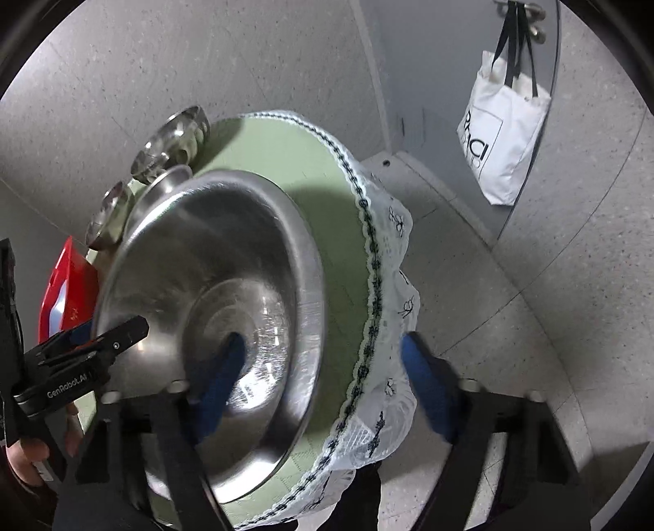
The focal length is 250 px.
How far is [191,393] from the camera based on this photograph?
69mm

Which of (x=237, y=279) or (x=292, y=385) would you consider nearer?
(x=292, y=385)

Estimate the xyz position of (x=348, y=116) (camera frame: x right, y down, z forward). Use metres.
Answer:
(0.137, -0.858, 1.220)

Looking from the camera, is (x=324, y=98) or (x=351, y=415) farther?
(x=324, y=98)

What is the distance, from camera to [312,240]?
10.8 centimetres

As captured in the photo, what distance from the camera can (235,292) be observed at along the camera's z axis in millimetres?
197

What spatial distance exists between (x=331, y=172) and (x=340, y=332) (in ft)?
0.466

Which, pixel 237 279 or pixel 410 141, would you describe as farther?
pixel 410 141

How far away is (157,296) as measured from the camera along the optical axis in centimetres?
18.7

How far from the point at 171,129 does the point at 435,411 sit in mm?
460

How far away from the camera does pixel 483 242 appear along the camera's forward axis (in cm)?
107.1

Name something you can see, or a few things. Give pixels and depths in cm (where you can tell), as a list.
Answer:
- small round table (327, 172): 22.1 cm
- door handle (536, 12)
- white tote bag (505, 135): 46.5 cm

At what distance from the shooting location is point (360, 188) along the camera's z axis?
202mm

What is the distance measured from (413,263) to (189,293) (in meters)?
1.089

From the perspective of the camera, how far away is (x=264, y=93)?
93.3cm

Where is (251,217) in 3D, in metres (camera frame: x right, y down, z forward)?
(-0.044, -0.032, 0.150)

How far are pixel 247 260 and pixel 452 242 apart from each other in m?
1.176

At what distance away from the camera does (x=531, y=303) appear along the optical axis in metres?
0.846
